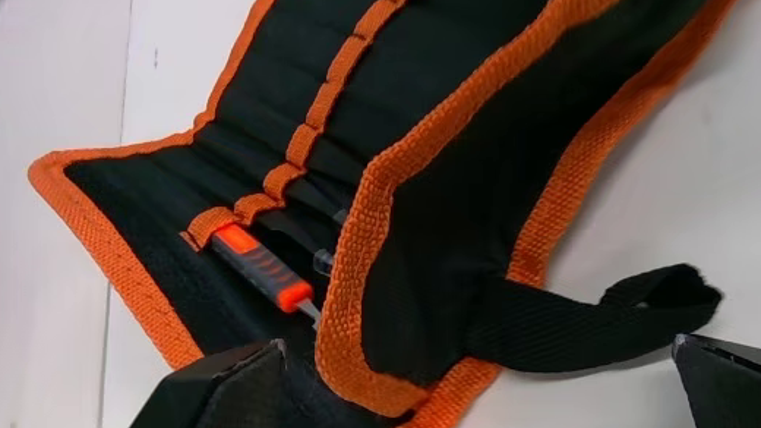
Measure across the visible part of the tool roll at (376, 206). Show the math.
Physical size ≈ 16.5 cm
Opposite edges: (146, 328), (718, 26)
Size in pixels = √((718 - 146)² + (328 - 26)²) = 647 px
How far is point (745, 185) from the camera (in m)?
0.122
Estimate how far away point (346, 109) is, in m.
0.182
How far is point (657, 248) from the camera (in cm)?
12.7
